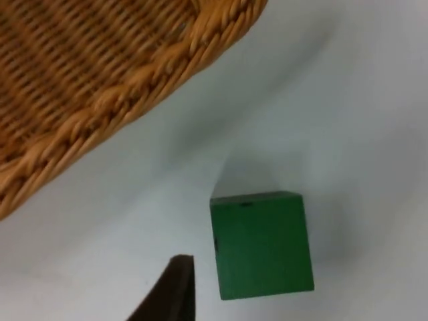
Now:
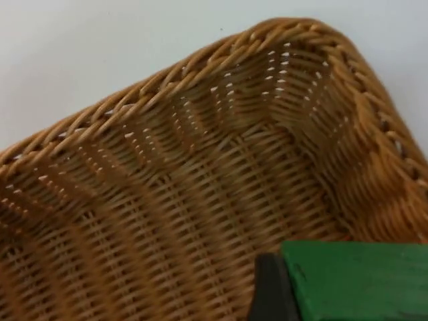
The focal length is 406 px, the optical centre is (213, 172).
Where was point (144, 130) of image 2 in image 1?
out of view
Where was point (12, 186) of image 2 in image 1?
out of view
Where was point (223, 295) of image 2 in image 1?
[45, 23]
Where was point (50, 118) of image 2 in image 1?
out of view
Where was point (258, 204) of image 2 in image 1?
out of view
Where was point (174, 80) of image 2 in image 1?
out of view
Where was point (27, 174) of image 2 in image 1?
out of view
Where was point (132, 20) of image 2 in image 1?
out of view
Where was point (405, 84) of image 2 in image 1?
out of view
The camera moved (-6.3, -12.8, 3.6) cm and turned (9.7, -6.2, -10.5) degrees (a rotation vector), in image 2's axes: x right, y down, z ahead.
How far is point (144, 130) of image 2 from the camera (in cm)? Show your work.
Same point in image 1: out of view, so can't triangulate
Depth by eye ≈ 21.1 cm
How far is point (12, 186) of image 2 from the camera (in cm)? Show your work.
Same point in image 1: out of view, so can't triangulate
Depth by eye ≈ 20.1 cm
